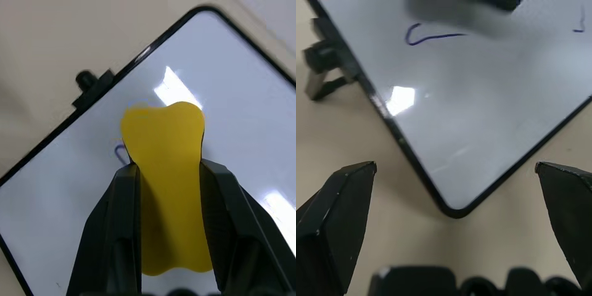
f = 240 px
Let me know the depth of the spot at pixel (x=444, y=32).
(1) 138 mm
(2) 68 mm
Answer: 1
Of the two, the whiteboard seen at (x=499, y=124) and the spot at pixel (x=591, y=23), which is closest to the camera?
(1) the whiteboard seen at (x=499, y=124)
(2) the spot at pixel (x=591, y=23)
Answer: 1
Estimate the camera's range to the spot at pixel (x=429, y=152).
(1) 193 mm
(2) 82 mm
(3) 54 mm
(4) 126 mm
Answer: 4
